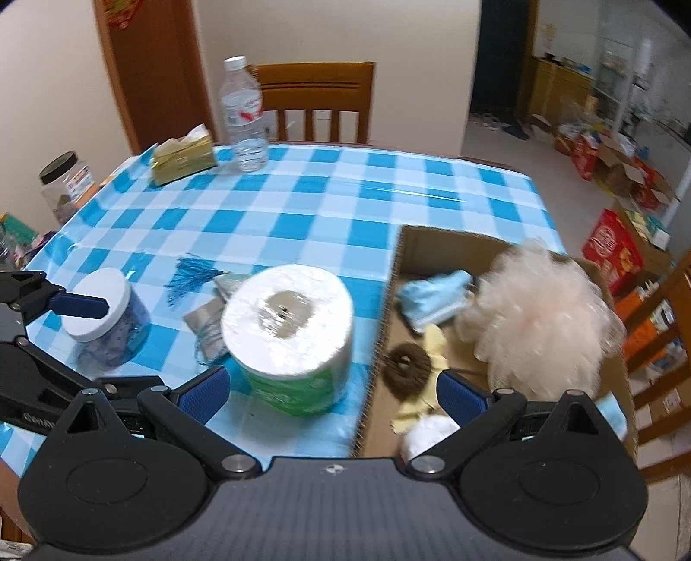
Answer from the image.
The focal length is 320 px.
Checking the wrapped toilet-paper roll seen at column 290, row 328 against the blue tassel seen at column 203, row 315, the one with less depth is the wrapped toilet-paper roll.
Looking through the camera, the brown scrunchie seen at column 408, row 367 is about 27.6 centimetres away.
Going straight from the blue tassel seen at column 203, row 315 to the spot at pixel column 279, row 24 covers 201.9 centimetres.
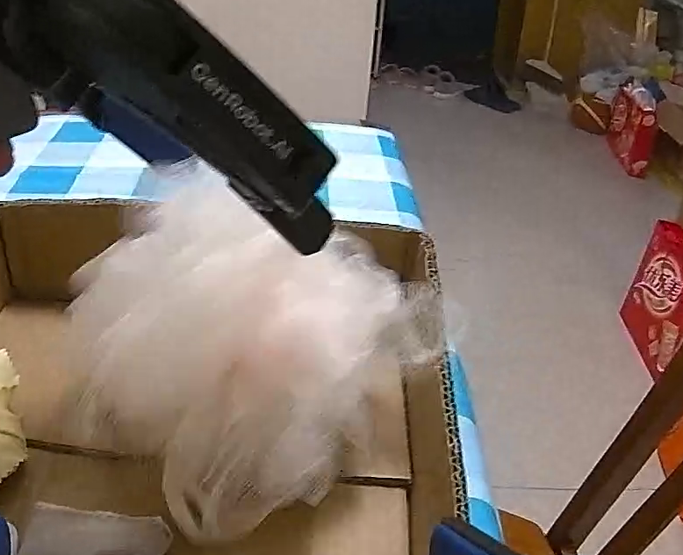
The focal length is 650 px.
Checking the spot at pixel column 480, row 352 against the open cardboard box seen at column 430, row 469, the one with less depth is the open cardboard box seen at column 430, row 469.
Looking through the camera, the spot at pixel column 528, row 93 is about 353.2 centimetres away.
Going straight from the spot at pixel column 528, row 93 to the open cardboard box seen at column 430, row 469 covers 361.8 centimetres.
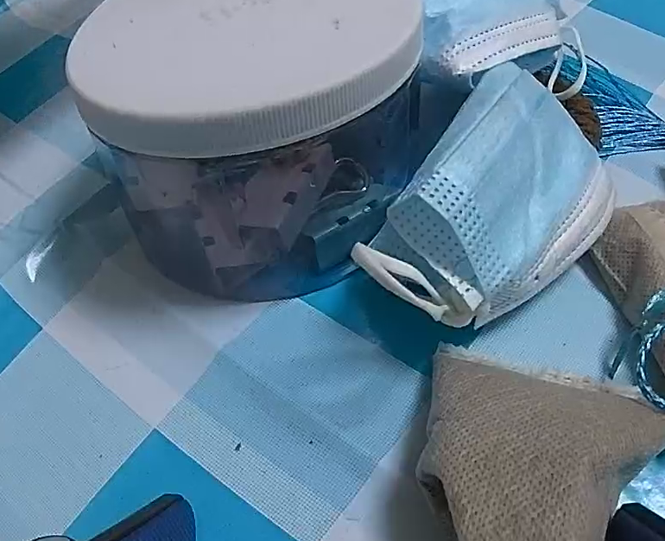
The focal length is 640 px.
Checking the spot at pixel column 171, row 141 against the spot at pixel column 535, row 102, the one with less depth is the spot at pixel column 171, row 141.
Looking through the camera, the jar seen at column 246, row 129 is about 14.1 centimetres away.
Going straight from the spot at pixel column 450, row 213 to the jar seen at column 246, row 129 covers 5.0 centimetres.
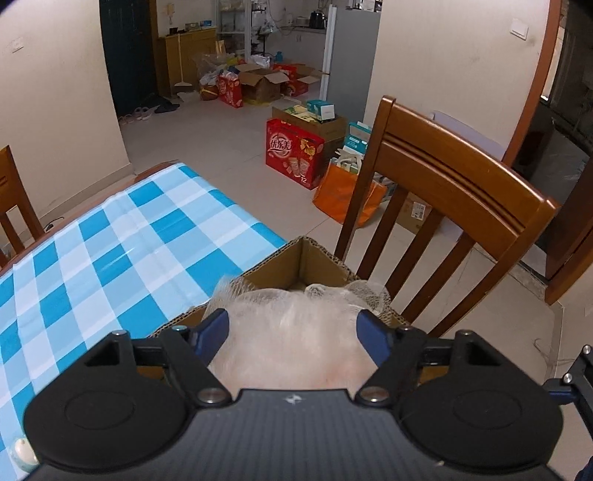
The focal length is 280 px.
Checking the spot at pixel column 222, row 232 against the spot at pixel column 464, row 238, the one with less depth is the spot at pixel column 222, row 232.
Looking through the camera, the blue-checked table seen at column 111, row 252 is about 34.3 centimetres away.
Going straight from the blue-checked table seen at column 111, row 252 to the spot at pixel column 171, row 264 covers 10.8 centimetres.
